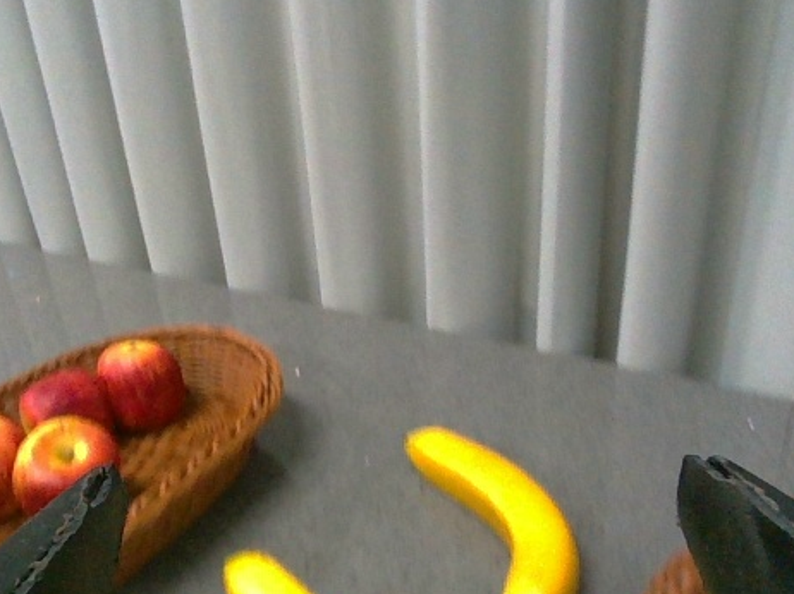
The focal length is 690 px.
Relative to where the hand is now, is the red-and-yellow apple at [61, 448] left or right?
left
How far ahead of the fingertips is the red-and-yellow apple at [61, 448], measured along the gripper's pointing direction, in inches?
approximately 10.1 inches
